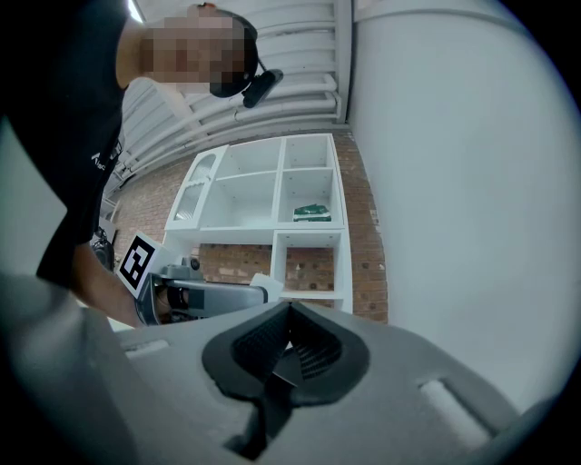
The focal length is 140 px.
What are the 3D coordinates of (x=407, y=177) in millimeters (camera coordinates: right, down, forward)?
(548, -253, 511)

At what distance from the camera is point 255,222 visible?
883 millimetres

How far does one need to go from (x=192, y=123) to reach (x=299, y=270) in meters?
2.07

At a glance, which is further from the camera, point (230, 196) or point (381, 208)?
point (230, 196)

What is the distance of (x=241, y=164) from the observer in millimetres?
1004

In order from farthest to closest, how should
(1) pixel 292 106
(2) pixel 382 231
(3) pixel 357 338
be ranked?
(1) pixel 292 106, (2) pixel 382 231, (3) pixel 357 338

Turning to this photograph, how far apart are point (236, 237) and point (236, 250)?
243 millimetres

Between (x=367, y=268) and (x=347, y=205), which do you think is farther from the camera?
(x=347, y=205)

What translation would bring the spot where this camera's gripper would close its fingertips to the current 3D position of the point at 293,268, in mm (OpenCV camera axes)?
(21, 174, 708)

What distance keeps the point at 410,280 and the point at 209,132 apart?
7.794ft

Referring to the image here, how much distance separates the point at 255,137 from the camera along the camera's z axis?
4.684 feet

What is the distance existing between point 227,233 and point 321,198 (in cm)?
60.9

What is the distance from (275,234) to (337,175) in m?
0.41

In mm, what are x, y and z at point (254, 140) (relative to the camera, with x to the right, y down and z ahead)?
(-430, -1061, 1405)

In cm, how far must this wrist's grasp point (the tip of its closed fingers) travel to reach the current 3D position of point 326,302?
73.4

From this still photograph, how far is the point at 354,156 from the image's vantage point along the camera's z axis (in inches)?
43.19

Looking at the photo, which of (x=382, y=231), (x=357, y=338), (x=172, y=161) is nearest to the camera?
(x=357, y=338)

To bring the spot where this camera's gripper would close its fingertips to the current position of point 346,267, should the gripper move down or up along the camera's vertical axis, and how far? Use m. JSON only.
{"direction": "down", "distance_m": 0.081}

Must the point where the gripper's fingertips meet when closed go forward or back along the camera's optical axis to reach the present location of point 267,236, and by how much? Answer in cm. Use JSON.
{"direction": "forward", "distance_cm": 55.8}

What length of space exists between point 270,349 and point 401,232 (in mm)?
764

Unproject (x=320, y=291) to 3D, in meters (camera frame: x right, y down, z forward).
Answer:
(0.164, 0.345, 0.741)

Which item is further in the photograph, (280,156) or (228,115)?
(228,115)

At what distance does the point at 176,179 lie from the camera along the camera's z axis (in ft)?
4.56

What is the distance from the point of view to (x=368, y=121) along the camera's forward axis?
0.82 metres

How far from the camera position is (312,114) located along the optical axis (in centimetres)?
118.9

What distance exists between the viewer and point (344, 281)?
45.8 centimetres

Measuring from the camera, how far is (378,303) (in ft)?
2.17
